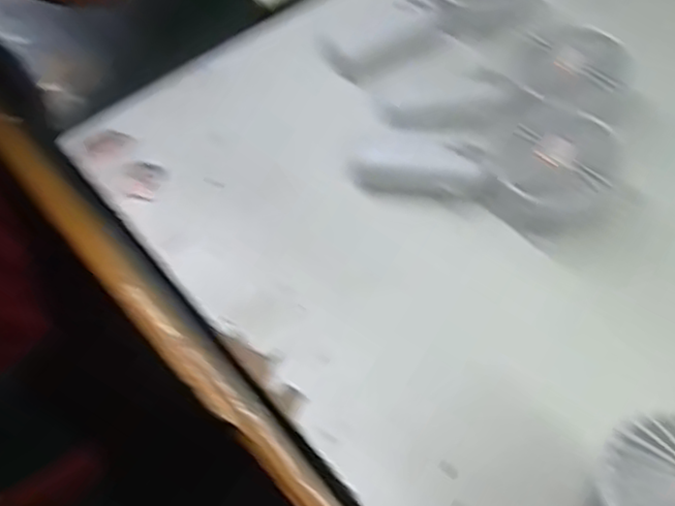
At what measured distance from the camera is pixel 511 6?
1.994 feet

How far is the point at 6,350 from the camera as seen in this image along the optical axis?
40.18 inches

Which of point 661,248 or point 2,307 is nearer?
point 661,248

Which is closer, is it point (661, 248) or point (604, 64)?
point (604, 64)

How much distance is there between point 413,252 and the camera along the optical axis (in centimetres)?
60.3

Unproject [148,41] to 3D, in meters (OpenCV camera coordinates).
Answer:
(-0.233, -0.264, 0.932)

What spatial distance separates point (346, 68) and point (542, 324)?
0.883 feet

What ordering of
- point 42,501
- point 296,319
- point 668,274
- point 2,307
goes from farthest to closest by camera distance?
point 42,501 > point 2,307 > point 668,274 > point 296,319

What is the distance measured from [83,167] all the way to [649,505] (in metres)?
0.47

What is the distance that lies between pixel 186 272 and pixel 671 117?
0.42 meters

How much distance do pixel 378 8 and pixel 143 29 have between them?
40.7cm

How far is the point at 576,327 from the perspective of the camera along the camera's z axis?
1.968 feet

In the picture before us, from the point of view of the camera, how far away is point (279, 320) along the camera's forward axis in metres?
0.50

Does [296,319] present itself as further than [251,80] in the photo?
No

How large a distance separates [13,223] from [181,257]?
1.622 feet

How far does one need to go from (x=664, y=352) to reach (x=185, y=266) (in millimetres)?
379

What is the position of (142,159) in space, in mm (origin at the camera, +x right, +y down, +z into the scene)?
(-150, -73, 586)

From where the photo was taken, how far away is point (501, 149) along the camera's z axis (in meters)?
0.52

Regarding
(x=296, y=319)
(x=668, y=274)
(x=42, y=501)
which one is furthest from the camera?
(x=42, y=501)

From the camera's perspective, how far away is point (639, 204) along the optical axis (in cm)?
61.2

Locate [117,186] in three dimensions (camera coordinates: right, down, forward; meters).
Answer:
(-0.165, -0.051, 0.572)

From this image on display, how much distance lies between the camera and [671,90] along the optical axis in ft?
2.00

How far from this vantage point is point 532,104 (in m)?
0.54
